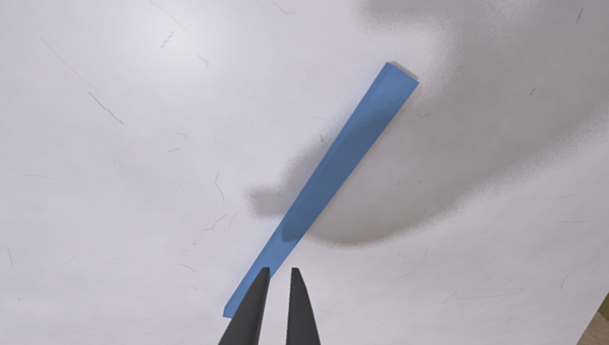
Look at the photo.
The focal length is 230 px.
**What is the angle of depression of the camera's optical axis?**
56 deg

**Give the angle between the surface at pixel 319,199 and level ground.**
0 deg

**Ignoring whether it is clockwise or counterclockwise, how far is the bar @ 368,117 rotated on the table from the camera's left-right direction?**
61 deg

